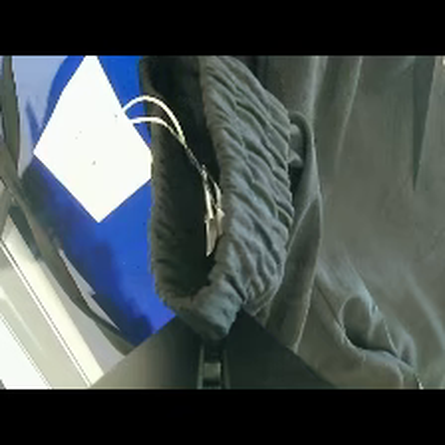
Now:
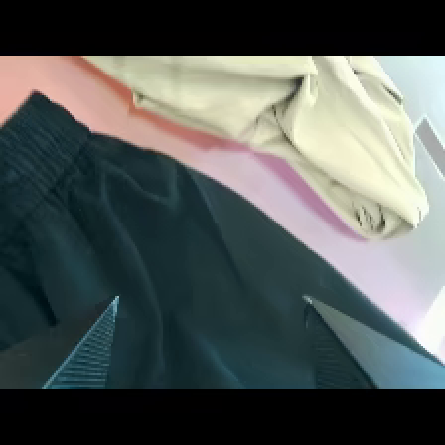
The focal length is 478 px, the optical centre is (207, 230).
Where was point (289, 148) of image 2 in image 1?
out of view
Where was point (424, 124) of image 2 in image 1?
out of view
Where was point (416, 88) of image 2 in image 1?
out of view
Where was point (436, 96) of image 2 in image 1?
out of view
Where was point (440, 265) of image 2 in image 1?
out of view
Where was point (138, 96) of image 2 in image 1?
out of view
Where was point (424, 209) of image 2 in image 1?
out of view
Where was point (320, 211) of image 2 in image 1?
out of view
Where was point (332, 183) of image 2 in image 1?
out of view
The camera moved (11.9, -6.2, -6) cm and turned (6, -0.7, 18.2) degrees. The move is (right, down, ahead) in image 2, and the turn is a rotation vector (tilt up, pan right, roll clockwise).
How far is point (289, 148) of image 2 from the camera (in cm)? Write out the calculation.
In image 1: out of view, so can't triangulate
Depth ≈ 45.3 cm
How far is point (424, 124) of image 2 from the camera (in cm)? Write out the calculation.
In image 1: out of view, so can't triangulate
Depth ≈ 57.8 cm
